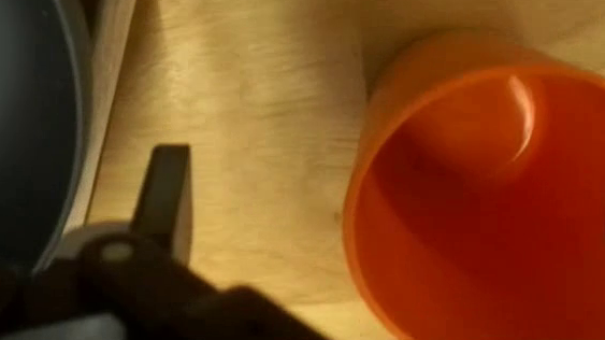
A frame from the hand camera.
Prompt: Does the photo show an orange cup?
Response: Yep

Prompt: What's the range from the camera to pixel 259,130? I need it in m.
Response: ~0.270m

